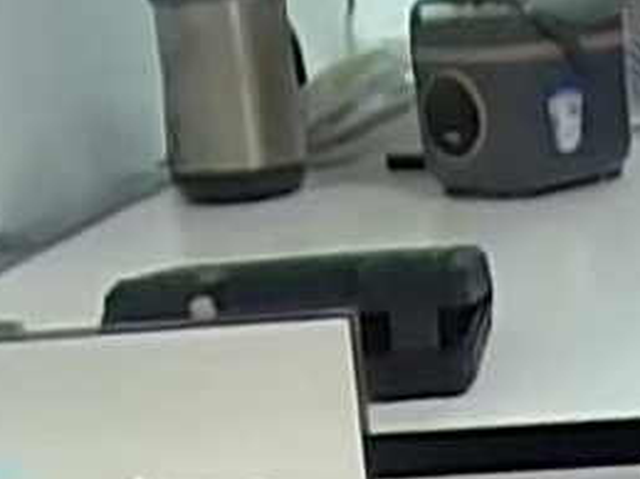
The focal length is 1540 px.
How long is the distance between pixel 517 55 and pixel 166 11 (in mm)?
362

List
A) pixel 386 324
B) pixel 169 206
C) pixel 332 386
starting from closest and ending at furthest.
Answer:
pixel 332 386 < pixel 386 324 < pixel 169 206

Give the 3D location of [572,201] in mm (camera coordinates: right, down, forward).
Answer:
(250, -38, 1514)

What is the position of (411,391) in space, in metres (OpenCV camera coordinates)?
(0.051, 0.085, 0.862)

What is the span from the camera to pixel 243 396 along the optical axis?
0.80 m

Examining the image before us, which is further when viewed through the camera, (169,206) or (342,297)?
(169,206)

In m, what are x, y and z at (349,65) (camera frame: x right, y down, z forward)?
(0.039, -0.226, 2.011)

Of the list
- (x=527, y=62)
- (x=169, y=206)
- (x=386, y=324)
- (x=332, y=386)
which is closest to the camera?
(x=332, y=386)

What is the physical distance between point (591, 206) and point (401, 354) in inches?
29.19

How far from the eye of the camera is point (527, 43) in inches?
61.74

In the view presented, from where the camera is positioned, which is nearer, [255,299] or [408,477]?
[408,477]

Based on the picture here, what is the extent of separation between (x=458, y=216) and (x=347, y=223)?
0.14 metres

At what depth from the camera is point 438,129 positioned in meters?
1.55

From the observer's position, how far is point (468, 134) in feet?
5.15

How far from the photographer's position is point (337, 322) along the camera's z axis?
28.47 inches

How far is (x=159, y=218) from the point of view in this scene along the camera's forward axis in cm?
173.0

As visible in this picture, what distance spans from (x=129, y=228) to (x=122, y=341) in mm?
989

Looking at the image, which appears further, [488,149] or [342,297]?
[488,149]

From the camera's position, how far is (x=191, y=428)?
82.3 centimetres

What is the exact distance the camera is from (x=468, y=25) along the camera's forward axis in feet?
5.29

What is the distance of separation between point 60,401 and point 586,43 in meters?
0.94

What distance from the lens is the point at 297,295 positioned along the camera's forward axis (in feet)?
2.98

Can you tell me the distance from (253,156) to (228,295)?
0.96m
